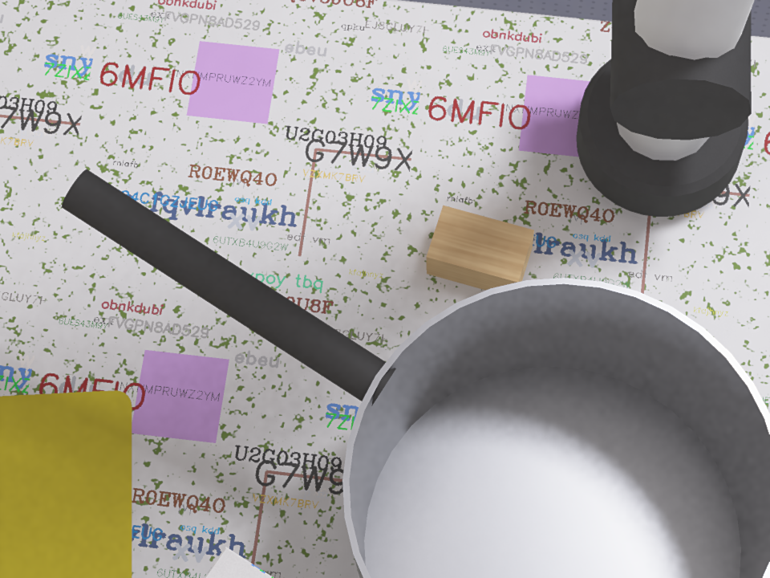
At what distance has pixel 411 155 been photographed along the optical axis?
1.14 metres

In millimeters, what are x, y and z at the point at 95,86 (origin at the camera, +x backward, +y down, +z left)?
(-1161, -111, 159)

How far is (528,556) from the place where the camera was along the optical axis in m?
1.06

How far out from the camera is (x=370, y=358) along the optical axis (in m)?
0.98

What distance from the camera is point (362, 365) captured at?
976mm

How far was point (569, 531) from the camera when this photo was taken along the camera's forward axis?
1.06m

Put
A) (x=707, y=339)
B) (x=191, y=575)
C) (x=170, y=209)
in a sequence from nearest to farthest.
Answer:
(x=707, y=339) → (x=191, y=575) → (x=170, y=209)

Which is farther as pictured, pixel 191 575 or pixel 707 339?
pixel 191 575

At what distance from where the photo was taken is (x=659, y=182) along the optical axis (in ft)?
3.59

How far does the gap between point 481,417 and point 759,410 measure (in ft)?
0.55

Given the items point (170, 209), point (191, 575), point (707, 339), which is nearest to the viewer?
point (707, 339)

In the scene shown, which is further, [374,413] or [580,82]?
[580,82]

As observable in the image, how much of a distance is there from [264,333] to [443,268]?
15.2 cm

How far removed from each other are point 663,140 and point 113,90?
30.4cm

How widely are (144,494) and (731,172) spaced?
0.35m

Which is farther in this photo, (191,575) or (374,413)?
(191,575)

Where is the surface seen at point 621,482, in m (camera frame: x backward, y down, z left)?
(-1.069, 0.098, -0.119)

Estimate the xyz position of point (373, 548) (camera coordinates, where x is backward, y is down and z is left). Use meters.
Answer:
(-1.060, 0.130, 0.006)

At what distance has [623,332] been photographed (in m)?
1.03

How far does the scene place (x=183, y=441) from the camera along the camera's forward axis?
1.09 meters

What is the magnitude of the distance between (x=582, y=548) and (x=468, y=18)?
1.000 ft

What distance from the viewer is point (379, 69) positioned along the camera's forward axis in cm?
116.0

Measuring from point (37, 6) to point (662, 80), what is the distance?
37.9 centimetres
